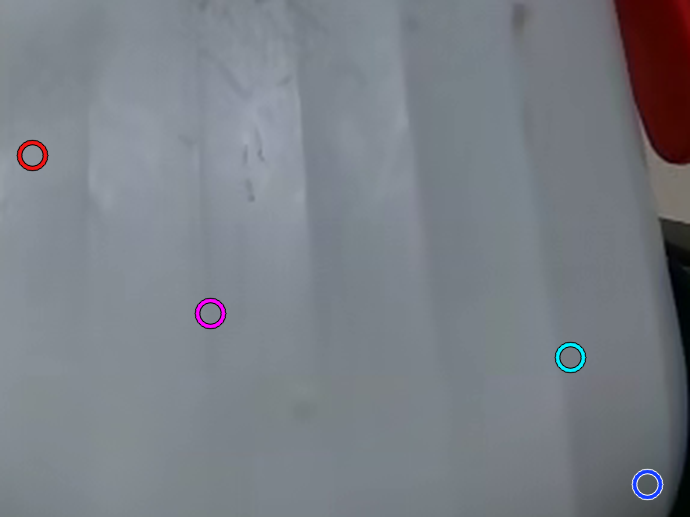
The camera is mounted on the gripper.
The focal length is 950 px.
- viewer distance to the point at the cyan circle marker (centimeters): 7.0
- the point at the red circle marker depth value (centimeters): 7.1
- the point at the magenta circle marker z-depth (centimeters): 6.7
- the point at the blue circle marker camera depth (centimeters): 7.2
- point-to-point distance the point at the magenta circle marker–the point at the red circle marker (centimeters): 1.9
